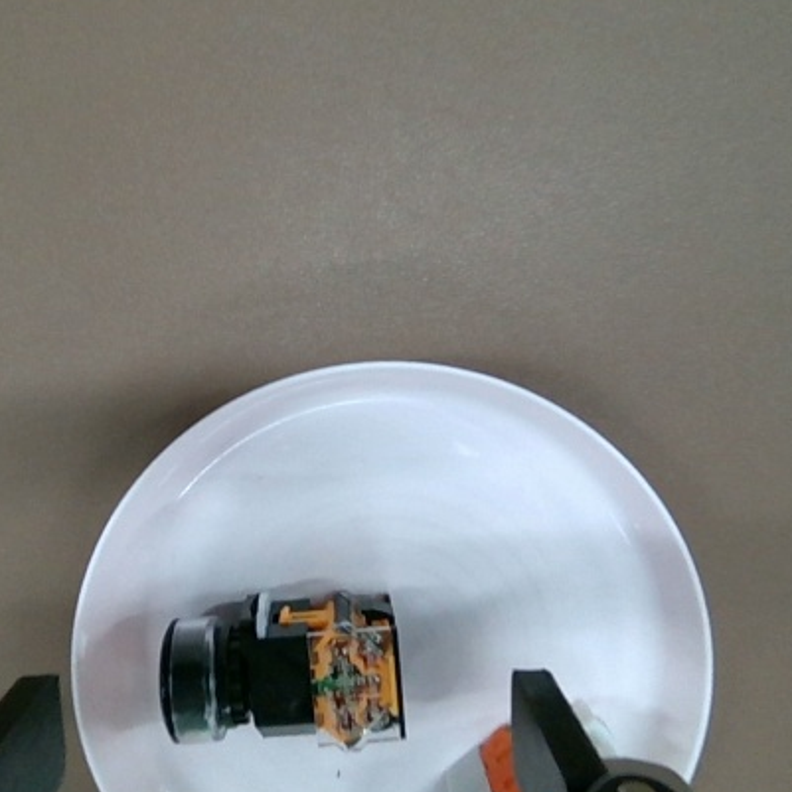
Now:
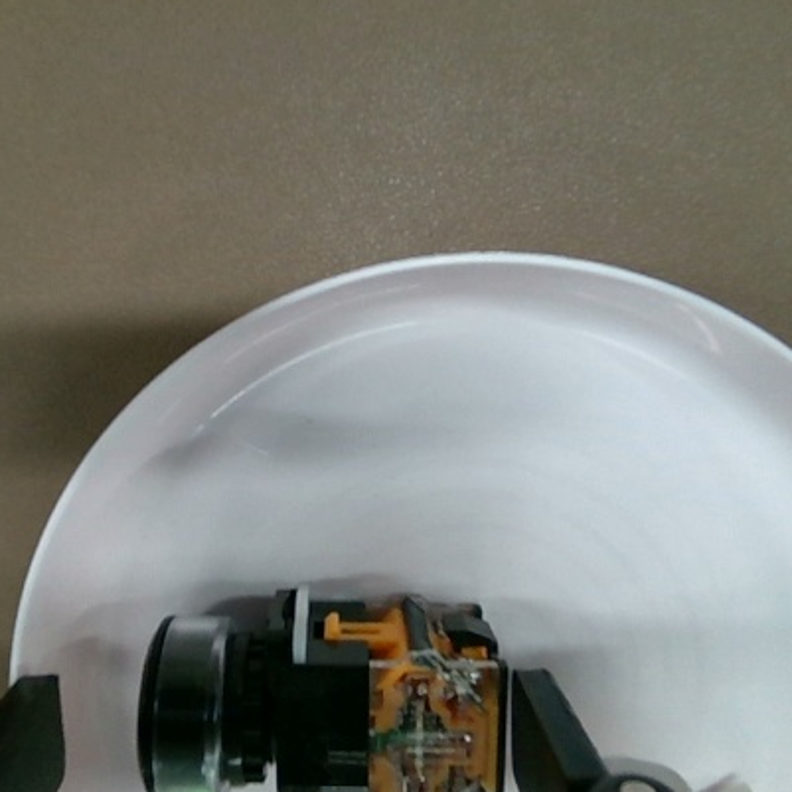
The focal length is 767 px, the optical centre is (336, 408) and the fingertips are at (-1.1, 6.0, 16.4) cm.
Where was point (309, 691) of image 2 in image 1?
[271, 658]
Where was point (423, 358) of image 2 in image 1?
[334, 429]
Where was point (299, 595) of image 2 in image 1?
[261, 597]
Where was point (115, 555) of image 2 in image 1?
[137, 580]
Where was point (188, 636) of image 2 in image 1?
[188, 631]
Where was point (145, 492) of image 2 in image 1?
[153, 535]
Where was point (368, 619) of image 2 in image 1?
[310, 609]
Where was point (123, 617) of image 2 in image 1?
[145, 621]
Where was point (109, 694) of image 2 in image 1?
[138, 674]
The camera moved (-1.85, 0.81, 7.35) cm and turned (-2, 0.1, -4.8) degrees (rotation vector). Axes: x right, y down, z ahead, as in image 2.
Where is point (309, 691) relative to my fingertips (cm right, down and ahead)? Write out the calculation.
Match in image 1: (271, 658)
Lens distortion: small
With the camera's turn undone = (271, 658) rotated by (2, -0.1, 4.8) degrees = (251, 622)
Parallax in y = 622 − 691 = -69 px
Pixels from centre = 622 − 408 = 214 px
Depth = (focal length × move down − pixels from centre × move ahead) / parallax = (767 × 0.81 − 214 × 7.35) / (-69) = (621.27 − 1572.9) / (-69) = -951.63 / (-69) = 13.8 cm
Right of the camera = (x − centre x) × depth / focal length = (309 − 336) × 13.8 / 767 = -0.5 cm
Down from the camera = (y − centre y) × depth / focal length = (691 − 408) × 13.8 / 767 = 5.1 cm
Offset = (right, down, depth) − fingertips = (-0.5, 5.1, 13.8) − (-1.1, 6.0, 16.4) = (0.6, -0.9, -2.6) cm
Between the fingers? maybe
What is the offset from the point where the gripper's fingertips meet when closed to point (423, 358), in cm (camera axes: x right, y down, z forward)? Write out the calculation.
Match in image 1: (334, 429)
Lens distortion: small
With the camera's turn undone = (334, 429) rotated by (2, -0.1, 4.8) degrees = (332, 402)
Parallax in x = 332 − 423 = -91 px
Pixels from centre = 332 − 336 = -4 px
Depth = (focal length × move right − pixels from centre × move ahead) / parallax = (767 × (-1.85) − (-4) × 7.35) / (-91) = (-1418.95 − (-29.4)) / (-91) = -1389.55 / (-91) = 15.3 cm
Right of the camera = (x − centre x) × depth / focal length = (423 − 336) × 15.3 / 767 = 1.7 cm
Down from the camera = (y − centre y) × depth / focal length = (358 − 408) × 15.3 / 767 = -1.0 cm
Offset = (right, down, depth) − fingertips = (1.7, -1.0, 15.3) − (-1.1, 6.0, 16.4) = (2.8, -7.0, -1.1) cm
Between the fingers? no
